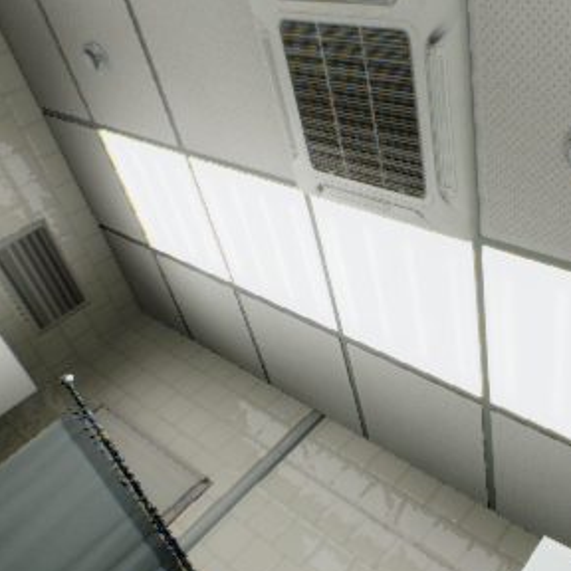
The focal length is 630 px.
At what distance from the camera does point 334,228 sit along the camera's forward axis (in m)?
3.20

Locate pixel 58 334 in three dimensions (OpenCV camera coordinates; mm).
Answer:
(-1875, 430, 5731)

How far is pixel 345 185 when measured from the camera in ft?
9.26

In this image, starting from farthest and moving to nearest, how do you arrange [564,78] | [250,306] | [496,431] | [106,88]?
[250,306], [106,88], [496,431], [564,78]

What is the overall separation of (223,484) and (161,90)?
8.34ft

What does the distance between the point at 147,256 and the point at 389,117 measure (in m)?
3.26

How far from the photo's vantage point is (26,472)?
8.50ft

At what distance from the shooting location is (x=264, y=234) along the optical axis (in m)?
3.74

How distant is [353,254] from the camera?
3201mm

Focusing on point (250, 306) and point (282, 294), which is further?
point (250, 306)

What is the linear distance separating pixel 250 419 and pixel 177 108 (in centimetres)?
231

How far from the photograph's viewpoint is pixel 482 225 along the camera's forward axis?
96.1 inches

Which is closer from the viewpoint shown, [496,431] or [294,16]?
[294,16]

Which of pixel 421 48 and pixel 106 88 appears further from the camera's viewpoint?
pixel 106 88

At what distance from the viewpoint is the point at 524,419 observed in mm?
2946

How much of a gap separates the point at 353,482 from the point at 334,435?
0.44m

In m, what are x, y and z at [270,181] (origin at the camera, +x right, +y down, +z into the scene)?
(-0.05, -0.54, 3.40)

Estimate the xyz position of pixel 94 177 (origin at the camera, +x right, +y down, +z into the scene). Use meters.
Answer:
(-1.40, -0.80, 5.12)

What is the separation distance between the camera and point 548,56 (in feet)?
6.13

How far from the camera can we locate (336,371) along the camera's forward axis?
407 cm

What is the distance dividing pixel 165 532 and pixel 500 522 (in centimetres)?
191

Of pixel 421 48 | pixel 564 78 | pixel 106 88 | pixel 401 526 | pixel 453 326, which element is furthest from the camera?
pixel 106 88

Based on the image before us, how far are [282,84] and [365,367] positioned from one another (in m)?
1.75
